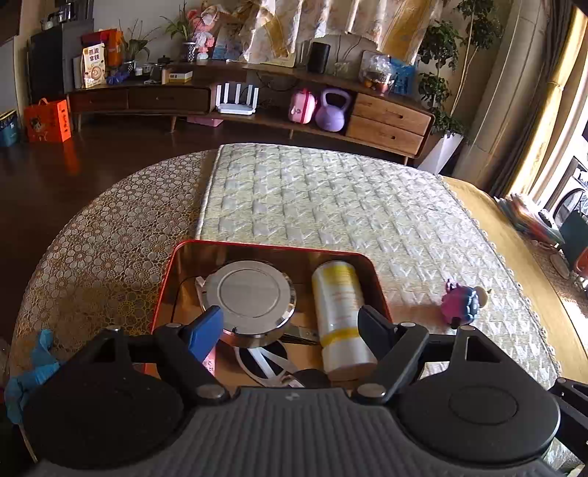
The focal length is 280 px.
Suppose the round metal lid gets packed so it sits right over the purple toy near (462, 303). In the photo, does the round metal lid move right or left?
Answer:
right
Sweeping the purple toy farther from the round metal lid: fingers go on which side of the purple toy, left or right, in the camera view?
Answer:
left
